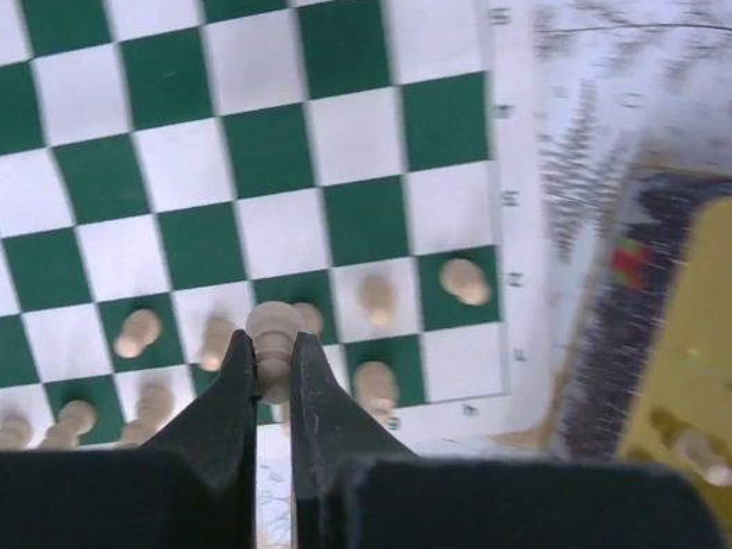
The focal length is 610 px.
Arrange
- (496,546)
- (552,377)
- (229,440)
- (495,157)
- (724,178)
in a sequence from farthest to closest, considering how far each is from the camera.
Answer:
(552,377) > (495,157) > (724,178) > (229,440) > (496,546)

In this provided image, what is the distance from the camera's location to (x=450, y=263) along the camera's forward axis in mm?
274

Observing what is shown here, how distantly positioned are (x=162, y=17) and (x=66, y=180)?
8.1cm

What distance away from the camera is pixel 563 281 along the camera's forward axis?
284 millimetres

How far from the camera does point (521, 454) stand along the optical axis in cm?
30.9

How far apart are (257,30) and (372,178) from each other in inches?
3.03

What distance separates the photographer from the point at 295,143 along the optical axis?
25.4cm

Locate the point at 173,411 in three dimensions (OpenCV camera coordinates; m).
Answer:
(-0.094, 0.067, 0.286)

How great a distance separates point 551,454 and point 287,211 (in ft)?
0.571

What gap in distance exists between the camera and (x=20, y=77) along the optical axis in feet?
0.773

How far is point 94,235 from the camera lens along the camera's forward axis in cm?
25.8

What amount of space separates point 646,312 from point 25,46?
0.875 ft

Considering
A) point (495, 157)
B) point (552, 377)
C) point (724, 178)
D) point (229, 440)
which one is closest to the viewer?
point (229, 440)

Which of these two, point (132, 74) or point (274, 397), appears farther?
point (132, 74)

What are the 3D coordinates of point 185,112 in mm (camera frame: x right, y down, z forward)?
(-76, -68, 246)

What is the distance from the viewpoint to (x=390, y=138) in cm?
25.7

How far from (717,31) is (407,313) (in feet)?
0.551

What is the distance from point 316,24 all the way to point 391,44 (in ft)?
0.103

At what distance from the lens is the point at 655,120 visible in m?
0.267

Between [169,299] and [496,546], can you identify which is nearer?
[496,546]

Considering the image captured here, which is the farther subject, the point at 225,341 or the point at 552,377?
the point at 552,377

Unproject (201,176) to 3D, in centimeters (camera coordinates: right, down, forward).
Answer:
(-7.2, -4.2, 25.5)

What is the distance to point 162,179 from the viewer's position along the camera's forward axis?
25.3cm
